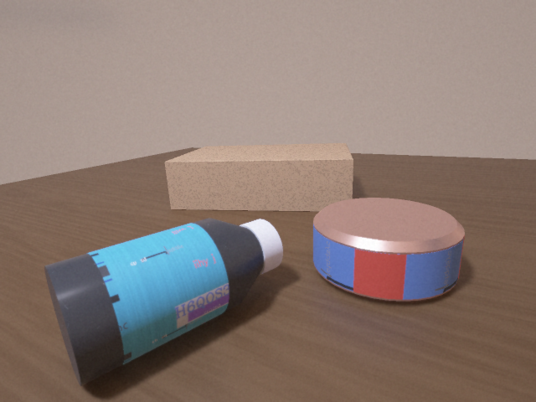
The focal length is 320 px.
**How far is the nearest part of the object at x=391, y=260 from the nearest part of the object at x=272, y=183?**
7 centimeters

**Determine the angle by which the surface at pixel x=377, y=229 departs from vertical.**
90 deg

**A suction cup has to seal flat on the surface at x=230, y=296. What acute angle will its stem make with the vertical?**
76 deg

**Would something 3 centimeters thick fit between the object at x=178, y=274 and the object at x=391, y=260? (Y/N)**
N

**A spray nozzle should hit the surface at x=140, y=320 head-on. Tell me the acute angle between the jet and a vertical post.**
83 deg

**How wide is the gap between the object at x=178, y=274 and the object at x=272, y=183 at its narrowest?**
12 centimeters

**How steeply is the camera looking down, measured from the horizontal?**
17 deg

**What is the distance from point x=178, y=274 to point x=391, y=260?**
10 centimeters

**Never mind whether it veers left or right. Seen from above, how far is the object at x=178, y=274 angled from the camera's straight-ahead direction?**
50 deg

